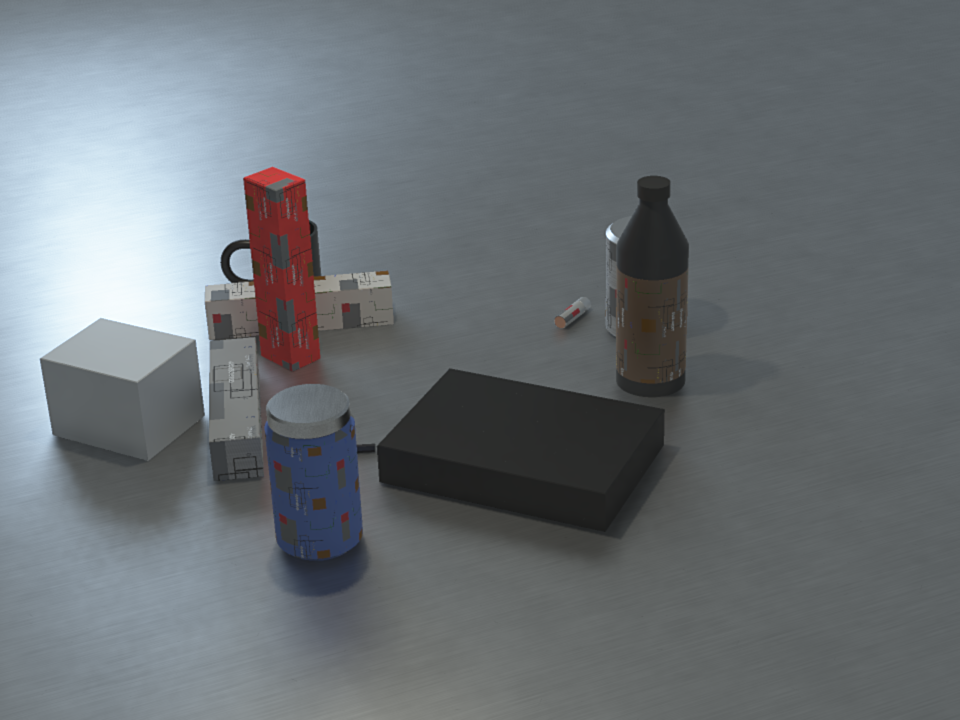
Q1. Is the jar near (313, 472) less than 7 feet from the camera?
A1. Yes.

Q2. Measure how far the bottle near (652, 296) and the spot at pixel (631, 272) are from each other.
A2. About 0.1 feet.

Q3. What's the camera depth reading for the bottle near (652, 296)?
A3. About 5.3 feet.

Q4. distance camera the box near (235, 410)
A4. About 5.2 feet.

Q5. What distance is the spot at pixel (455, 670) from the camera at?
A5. About 4.3 feet.

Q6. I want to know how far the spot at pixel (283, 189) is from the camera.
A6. About 5.4 feet.

